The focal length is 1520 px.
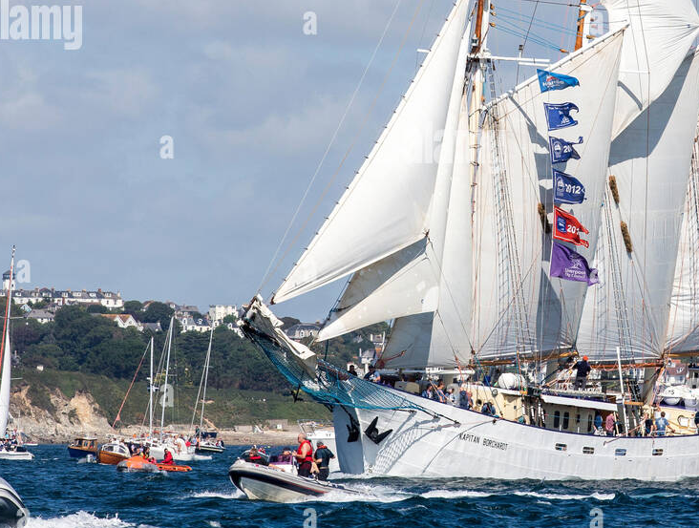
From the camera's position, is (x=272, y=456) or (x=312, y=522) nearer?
(x=312, y=522)

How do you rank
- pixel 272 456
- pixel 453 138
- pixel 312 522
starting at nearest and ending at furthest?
1. pixel 312 522
2. pixel 272 456
3. pixel 453 138

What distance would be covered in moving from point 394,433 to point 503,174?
44.3 feet

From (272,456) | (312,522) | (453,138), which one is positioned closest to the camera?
(312,522)

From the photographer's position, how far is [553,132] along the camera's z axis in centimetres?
6820

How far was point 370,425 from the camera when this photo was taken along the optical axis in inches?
2494

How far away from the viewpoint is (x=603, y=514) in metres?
48.9

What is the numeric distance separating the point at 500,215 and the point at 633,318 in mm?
11398

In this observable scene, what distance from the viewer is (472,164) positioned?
67.8 meters

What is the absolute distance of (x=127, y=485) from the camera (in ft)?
253

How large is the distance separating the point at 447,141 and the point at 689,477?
73.9 ft

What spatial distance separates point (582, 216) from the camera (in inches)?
2745

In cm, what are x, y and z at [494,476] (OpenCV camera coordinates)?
(609, 896, 6428)

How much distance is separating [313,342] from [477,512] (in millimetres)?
15798

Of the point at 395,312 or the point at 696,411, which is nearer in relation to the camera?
the point at 395,312

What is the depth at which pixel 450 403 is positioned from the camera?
6414cm

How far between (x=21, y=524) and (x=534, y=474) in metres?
32.9

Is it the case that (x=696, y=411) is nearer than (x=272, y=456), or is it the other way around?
(x=272, y=456)

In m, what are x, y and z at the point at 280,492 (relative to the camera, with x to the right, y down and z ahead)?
(-2.22, 7.36, 49.89)

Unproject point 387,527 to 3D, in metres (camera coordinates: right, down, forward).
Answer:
(1.06, 7.34, 42.85)

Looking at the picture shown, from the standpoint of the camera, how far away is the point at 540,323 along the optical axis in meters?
70.0

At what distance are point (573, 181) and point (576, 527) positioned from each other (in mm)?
26812

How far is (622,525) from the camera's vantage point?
45.8m
